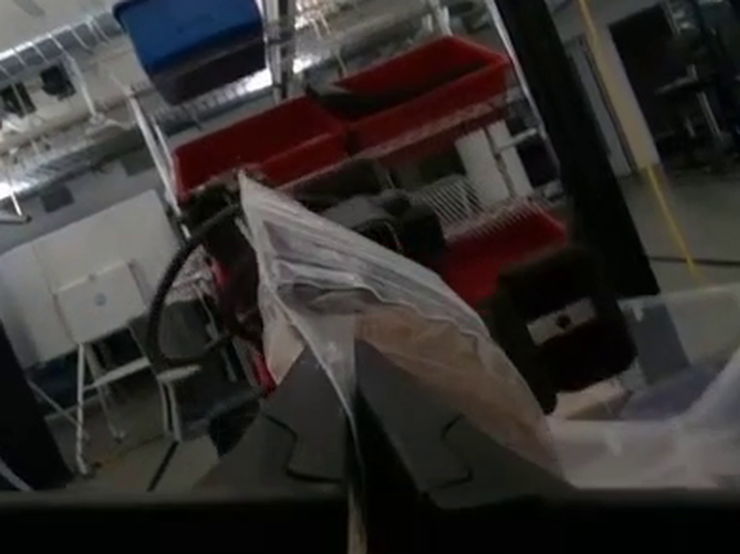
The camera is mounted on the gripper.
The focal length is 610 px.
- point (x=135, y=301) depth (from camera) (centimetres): 495.9
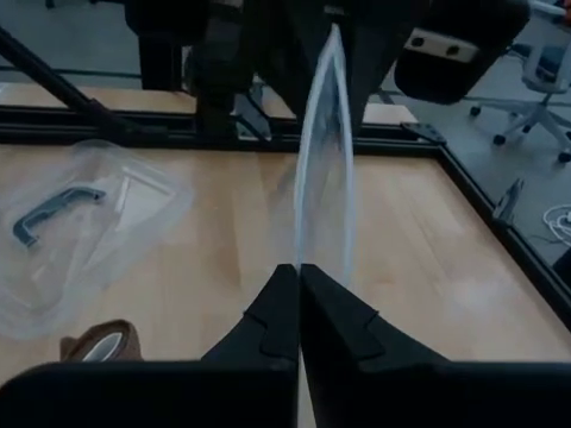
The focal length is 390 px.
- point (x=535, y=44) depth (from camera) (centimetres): 228.4
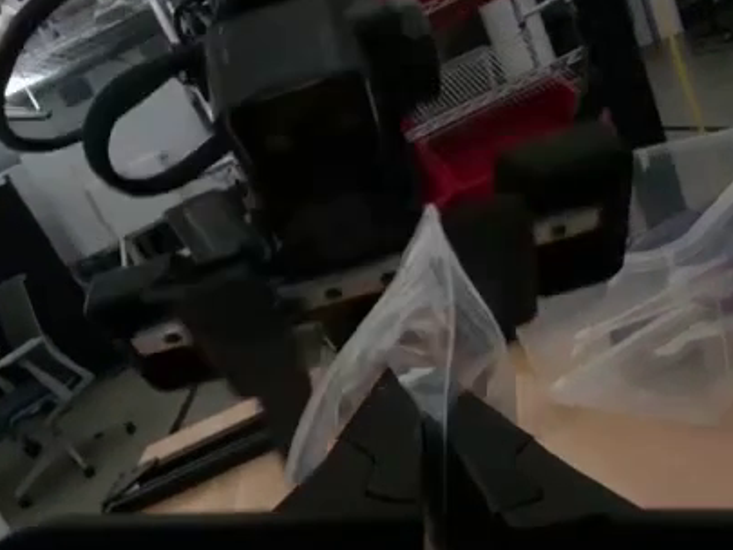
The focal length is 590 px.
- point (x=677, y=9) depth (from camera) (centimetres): 524.4
